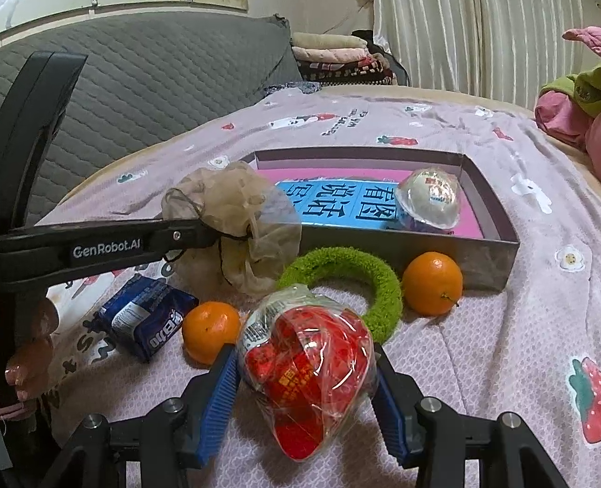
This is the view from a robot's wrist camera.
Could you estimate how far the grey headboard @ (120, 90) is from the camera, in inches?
26.3
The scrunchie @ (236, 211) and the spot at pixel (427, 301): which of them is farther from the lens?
scrunchie @ (236, 211)
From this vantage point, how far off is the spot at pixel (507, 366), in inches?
4.3
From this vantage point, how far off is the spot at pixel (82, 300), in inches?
8.3
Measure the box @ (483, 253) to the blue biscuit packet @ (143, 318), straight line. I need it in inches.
8.8
